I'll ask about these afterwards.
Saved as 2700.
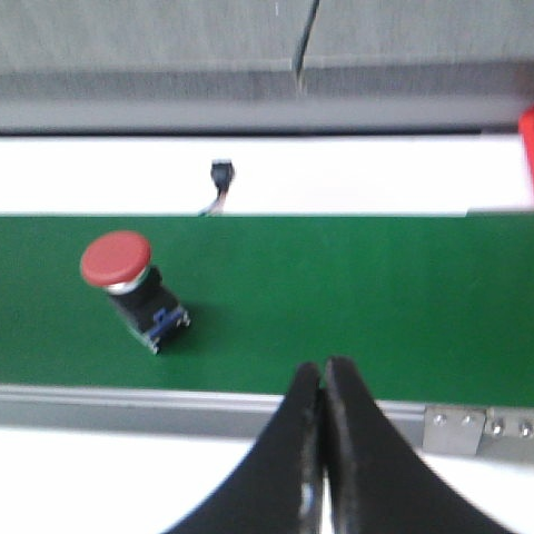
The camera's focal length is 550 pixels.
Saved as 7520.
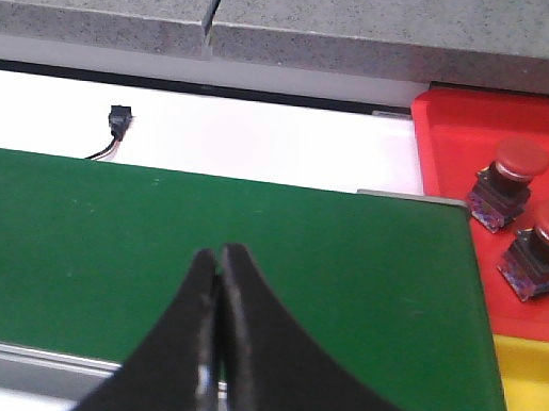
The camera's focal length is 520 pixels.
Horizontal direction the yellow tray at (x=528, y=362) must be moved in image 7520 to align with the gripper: left.
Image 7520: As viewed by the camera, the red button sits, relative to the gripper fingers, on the right.
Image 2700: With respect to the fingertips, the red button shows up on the left side of the frame.
